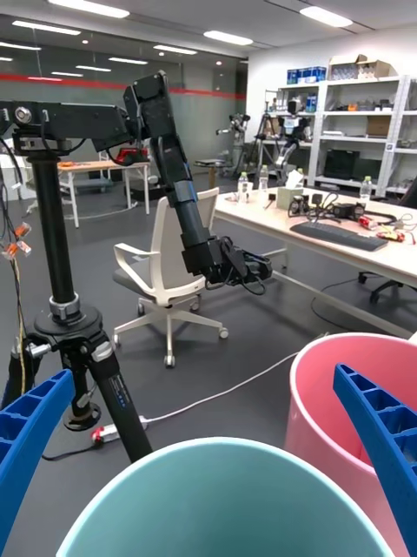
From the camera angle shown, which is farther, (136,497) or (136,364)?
(136,364)

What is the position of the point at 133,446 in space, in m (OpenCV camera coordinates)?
(-0.123, 0.277, 0.567)

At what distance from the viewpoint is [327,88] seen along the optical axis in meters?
6.46

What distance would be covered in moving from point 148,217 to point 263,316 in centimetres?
296.2

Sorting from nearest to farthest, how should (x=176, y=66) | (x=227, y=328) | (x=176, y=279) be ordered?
(x=176, y=279), (x=227, y=328), (x=176, y=66)

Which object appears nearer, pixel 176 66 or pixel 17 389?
pixel 17 389

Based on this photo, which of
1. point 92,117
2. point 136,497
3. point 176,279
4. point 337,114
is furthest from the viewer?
point 337,114

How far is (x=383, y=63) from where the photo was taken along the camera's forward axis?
580.5cm

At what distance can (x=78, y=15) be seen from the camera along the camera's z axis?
18.710 ft

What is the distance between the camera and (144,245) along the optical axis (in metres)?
3.73

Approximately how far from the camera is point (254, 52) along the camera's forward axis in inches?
289.09

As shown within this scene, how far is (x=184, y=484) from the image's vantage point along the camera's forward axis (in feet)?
0.71

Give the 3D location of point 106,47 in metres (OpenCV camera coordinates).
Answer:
(-1.886, -4.352, 6.325)

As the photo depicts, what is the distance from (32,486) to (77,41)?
7195 millimetres

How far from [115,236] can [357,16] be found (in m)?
5.19

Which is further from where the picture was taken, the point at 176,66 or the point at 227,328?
the point at 176,66

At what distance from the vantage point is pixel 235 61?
753.6cm

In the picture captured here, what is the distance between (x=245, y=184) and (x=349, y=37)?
5925 mm

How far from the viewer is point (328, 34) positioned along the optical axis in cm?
615.9

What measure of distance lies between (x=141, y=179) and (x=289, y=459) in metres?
5.96

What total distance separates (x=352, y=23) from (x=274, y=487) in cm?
736.1

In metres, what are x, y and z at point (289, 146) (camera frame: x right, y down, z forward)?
(1.311, -2.120, 5.401)

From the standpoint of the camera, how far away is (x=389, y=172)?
20.016 ft
